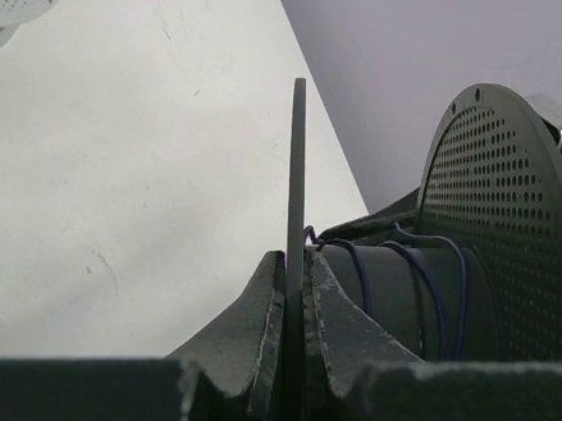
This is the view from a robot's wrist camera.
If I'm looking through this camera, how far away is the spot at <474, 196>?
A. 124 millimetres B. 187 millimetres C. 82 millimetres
B
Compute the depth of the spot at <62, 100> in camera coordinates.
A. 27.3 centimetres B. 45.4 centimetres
B
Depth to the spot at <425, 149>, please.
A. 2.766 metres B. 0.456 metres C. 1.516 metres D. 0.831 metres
D
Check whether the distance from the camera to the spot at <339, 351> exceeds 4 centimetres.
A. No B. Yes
B
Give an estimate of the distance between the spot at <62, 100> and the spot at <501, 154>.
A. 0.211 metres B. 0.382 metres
B
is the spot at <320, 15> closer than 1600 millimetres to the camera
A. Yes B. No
A
